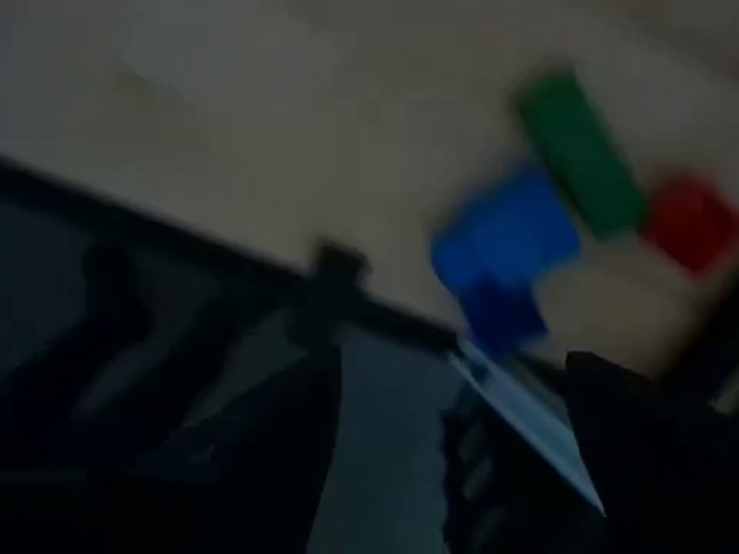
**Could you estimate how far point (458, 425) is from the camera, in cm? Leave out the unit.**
27.7

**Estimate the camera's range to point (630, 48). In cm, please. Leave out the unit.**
18.7

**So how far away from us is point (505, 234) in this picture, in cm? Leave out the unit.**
19.5

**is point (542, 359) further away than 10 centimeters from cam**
Yep.

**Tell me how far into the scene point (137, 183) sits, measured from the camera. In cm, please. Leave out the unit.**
23.0

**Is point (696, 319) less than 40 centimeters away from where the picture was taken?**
Yep.

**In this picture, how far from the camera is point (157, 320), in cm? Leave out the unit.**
26.0

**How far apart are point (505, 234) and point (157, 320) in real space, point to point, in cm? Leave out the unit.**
17.7

